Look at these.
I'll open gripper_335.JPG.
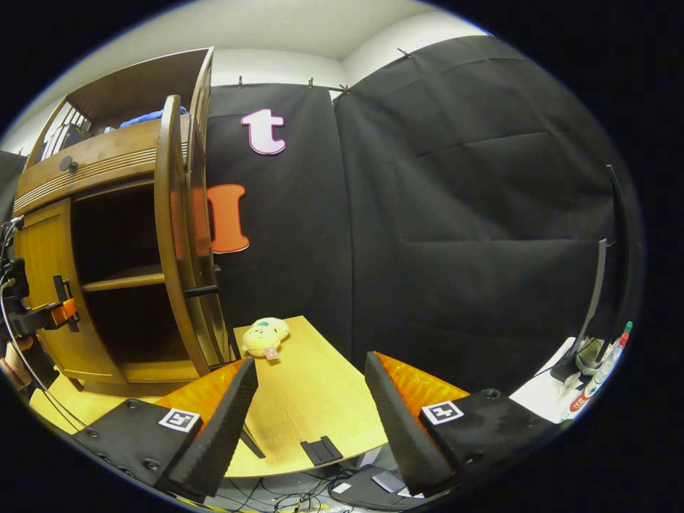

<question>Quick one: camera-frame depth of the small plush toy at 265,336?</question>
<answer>0.712 m</answer>
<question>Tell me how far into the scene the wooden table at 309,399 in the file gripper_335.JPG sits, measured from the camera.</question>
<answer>0.467 m</answer>
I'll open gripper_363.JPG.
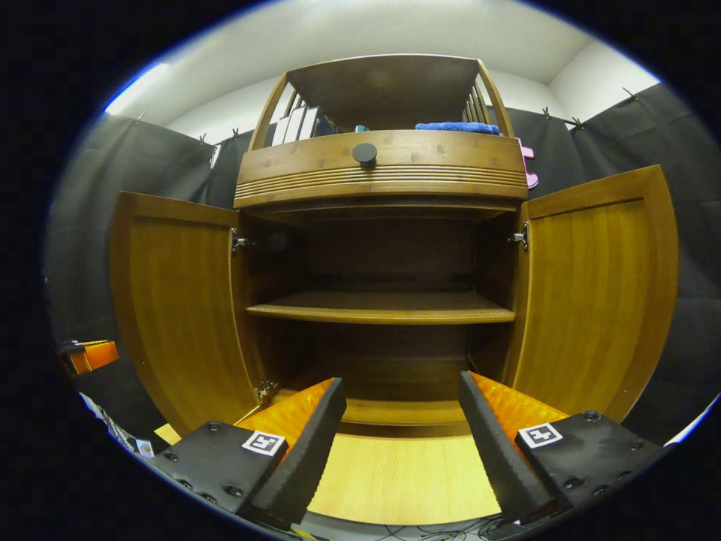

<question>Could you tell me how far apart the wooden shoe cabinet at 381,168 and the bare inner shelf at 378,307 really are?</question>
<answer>0.309 m</answer>
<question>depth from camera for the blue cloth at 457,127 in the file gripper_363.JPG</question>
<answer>0.387 m</answer>
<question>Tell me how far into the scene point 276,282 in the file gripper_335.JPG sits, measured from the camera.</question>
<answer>1.034 m</answer>
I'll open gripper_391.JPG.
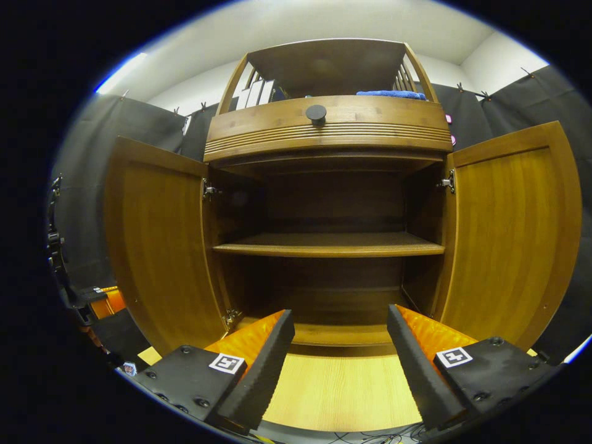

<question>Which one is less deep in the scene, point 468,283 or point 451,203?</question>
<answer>point 468,283</answer>
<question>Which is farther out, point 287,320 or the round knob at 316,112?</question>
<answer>the round knob at 316,112</answer>
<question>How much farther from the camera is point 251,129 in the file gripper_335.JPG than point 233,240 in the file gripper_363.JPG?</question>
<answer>0.431 m</answer>
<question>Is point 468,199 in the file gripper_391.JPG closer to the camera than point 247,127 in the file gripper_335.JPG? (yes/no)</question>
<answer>yes</answer>
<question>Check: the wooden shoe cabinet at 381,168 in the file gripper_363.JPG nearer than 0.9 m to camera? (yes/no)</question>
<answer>yes</answer>
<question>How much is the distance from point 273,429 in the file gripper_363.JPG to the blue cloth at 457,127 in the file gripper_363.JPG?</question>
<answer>0.570 m</answer>
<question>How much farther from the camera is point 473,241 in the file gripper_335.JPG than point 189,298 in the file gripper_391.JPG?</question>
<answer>0.289 m</answer>
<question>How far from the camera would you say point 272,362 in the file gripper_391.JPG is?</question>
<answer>0.083 m</answer>
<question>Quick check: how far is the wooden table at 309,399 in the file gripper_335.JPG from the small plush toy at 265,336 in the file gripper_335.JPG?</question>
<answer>0.325 m</answer>
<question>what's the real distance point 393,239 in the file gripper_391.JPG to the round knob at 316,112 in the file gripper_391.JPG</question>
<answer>0.411 m</answer>
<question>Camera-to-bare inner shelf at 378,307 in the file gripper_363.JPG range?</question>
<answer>0.491 m</answer>
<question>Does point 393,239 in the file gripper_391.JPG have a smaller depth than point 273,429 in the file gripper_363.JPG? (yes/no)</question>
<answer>no</answer>
